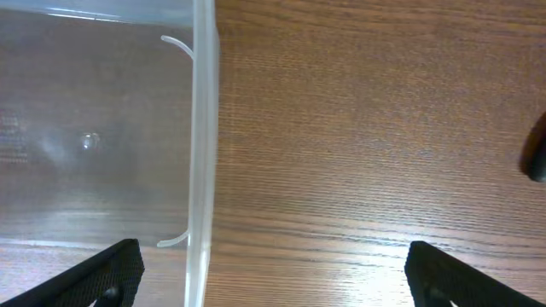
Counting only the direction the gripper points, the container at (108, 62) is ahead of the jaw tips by 11.8 centimetres.
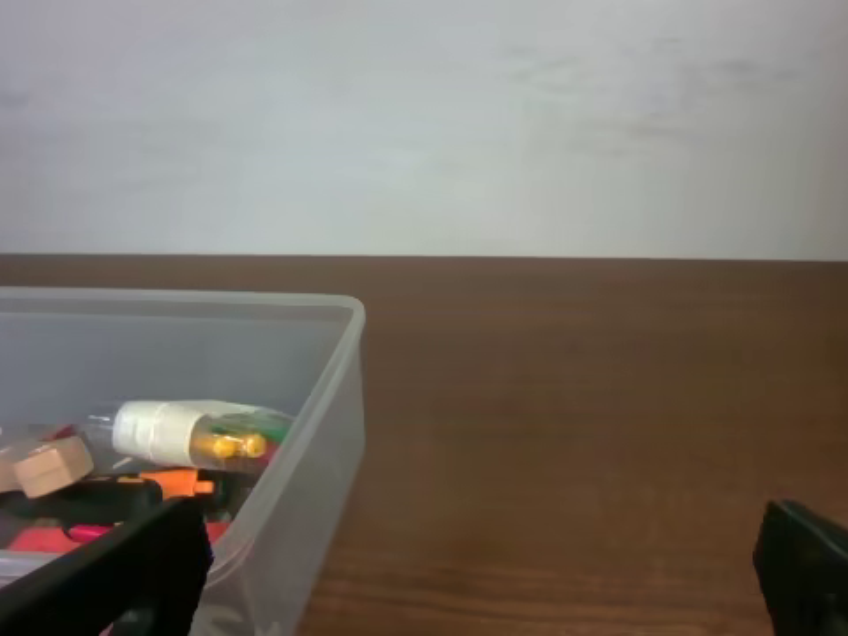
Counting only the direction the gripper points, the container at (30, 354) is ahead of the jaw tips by 24.7 centimetres.
